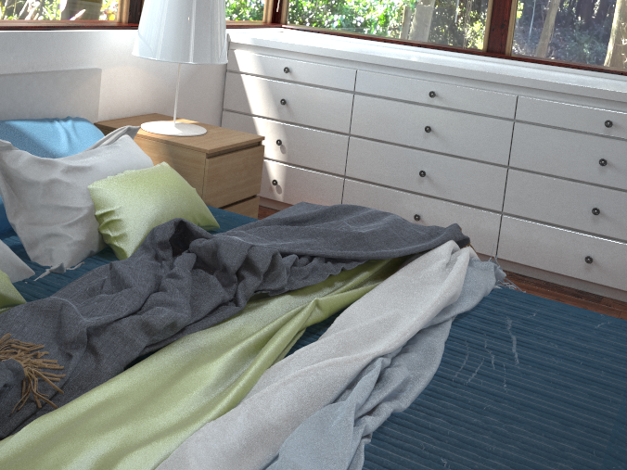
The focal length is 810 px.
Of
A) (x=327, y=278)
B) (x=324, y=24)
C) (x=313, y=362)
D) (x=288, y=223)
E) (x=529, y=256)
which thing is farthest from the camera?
(x=324, y=24)

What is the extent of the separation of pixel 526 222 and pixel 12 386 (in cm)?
255

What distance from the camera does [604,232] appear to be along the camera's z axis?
3.53 metres

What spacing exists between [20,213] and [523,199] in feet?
7.12

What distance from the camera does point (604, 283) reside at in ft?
11.8

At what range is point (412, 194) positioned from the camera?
3889mm

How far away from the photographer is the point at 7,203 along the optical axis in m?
2.43

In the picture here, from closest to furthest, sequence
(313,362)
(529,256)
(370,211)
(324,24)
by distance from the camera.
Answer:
(313,362) → (370,211) → (529,256) → (324,24)

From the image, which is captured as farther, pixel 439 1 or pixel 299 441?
pixel 439 1

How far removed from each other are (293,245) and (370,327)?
1.26 feet

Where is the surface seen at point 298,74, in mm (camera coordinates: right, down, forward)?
(-75, -798, 4015)

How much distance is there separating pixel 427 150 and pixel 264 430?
93.2 inches

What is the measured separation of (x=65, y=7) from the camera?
3.27 metres

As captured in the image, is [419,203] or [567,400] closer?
[567,400]

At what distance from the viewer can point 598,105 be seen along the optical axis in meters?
3.42

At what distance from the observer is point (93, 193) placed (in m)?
2.53

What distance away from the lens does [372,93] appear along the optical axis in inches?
152

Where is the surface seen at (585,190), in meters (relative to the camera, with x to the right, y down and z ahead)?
(1.15, -0.19, 3.52)

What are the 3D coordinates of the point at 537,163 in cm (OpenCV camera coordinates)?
(98, -31, 358)

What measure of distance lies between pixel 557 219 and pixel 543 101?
20.1 inches

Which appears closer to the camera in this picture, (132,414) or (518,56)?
(132,414)

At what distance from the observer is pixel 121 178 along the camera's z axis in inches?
103

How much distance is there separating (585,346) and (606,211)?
4.36ft
